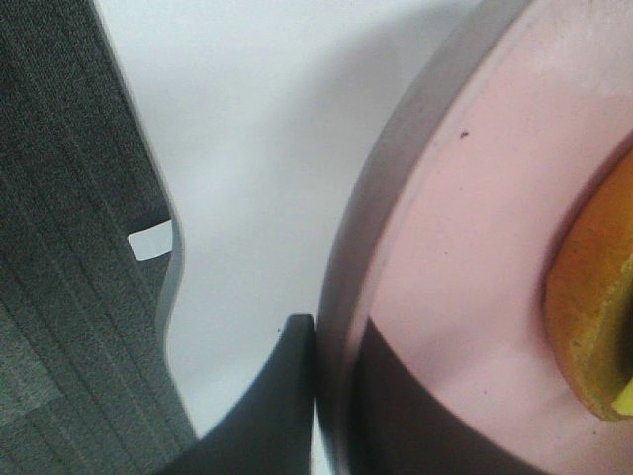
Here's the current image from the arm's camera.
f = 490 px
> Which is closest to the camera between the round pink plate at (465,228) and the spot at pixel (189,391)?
The round pink plate at (465,228).
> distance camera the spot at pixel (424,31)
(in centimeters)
20.1 centimeters.
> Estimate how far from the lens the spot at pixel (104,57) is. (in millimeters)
805 millimeters.
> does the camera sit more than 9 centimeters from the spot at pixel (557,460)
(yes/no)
Yes.
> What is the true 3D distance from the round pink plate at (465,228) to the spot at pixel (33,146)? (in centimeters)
84.4 centimeters.
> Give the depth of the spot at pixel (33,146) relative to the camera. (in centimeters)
80.0 centimeters.
